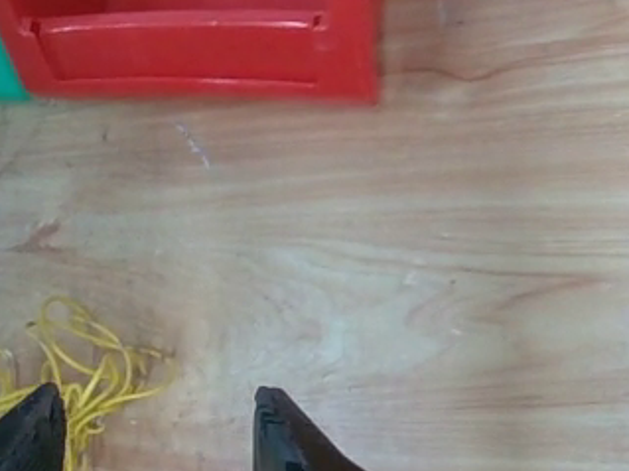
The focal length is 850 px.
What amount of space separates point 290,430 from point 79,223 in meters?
0.206

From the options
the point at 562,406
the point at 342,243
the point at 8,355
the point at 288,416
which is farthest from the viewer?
the point at 8,355

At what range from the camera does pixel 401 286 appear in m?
0.264

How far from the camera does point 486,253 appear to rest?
25.8 centimetres

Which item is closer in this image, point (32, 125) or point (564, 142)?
point (564, 142)

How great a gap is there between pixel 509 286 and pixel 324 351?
59 millimetres

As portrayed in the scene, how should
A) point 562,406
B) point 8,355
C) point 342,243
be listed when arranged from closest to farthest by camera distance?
point 562,406
point 342,243
point 8,355

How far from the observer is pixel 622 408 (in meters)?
0.241

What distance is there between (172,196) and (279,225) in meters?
0.041

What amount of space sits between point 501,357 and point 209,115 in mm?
124

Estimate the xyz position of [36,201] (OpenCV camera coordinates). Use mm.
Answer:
(-105, -13, 311)

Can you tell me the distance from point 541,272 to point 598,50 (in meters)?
0.065

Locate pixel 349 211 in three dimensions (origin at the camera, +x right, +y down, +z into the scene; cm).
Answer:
(1.0, -0.7, 27.2)

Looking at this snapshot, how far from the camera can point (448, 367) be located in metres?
0.257

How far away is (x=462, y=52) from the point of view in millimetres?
268

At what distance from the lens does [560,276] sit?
0.251 metres

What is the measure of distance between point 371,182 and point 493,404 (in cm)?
7.7

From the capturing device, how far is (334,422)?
0.870 ft

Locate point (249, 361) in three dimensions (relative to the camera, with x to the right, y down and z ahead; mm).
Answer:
(-22, 42, 276)

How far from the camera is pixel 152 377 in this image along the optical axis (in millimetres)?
286

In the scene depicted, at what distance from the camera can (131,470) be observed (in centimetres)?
28.5

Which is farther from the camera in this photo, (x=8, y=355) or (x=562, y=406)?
(x=8, y=355)
